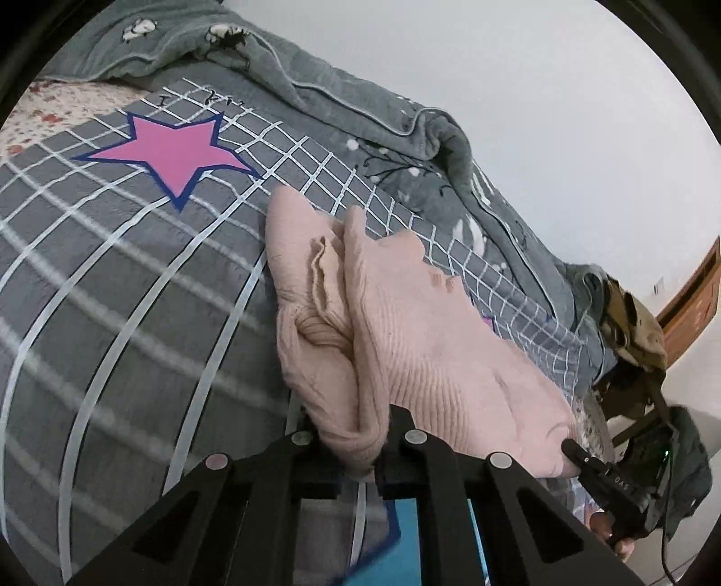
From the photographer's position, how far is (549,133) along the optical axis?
0.603 m

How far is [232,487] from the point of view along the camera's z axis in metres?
0.060

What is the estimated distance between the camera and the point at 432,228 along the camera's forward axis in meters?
0.446

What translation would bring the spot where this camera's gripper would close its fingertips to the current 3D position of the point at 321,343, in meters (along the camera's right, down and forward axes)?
(-0.016, -0.021, -0.002)

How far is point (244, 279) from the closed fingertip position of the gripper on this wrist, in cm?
8.8

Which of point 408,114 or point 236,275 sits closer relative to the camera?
point 236,275

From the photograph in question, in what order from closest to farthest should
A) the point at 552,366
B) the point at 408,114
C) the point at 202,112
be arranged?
the point at 202,112
the point at 408,114
the point at 552,366

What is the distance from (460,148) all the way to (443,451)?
500 millimetres

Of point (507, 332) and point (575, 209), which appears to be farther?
point (575, 209)

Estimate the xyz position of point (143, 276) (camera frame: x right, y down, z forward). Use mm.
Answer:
(-105, -18, 107)

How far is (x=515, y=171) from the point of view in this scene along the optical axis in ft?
2.322

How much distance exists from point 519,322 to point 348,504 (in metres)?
0.546

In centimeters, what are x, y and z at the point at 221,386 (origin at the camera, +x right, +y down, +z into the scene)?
(-5.8, 3.2, 10.8)

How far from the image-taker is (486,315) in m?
0.439

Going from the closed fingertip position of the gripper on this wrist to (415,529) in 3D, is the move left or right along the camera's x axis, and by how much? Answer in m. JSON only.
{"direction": "right", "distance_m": 0.033}

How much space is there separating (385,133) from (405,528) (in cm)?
49.2

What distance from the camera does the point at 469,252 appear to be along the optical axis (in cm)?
46.9

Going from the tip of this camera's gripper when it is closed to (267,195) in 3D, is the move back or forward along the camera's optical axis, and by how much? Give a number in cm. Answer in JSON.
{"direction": "forward", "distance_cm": 10.7}

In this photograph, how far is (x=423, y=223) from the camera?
44.3 cm

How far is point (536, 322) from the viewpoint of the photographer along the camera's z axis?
0.516 m

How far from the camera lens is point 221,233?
16.6 centimetres

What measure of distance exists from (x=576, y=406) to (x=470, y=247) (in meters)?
0.613

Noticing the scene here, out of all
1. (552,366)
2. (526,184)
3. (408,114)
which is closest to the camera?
(408,114)

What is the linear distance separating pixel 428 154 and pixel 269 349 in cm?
44.8

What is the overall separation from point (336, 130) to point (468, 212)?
0.279m

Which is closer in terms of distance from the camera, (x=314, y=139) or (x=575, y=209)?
(x=314, y=139)

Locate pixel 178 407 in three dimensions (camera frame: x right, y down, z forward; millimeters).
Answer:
(-71, 38, 91)
